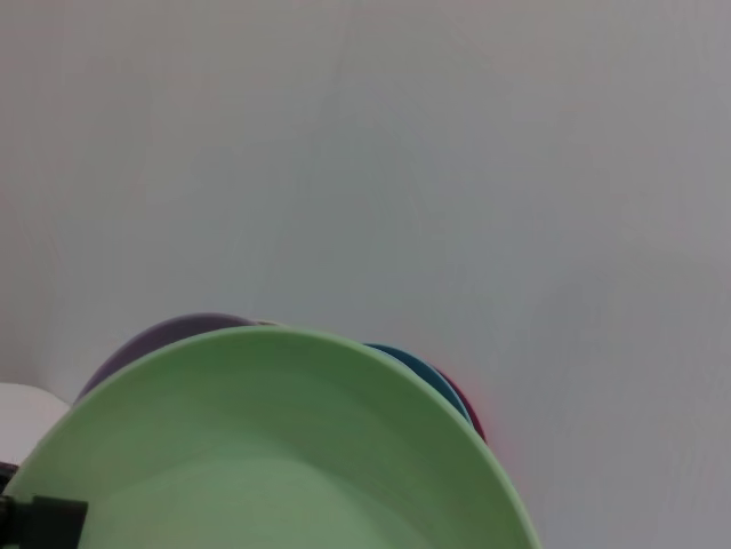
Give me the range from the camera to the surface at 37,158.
0.811 m.
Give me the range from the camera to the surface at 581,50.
0.546 m.
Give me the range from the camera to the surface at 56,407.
0.758 m.
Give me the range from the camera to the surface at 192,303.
0.690 m.
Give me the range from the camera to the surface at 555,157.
0.539 m.
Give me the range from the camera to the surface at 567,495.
0.482 m.
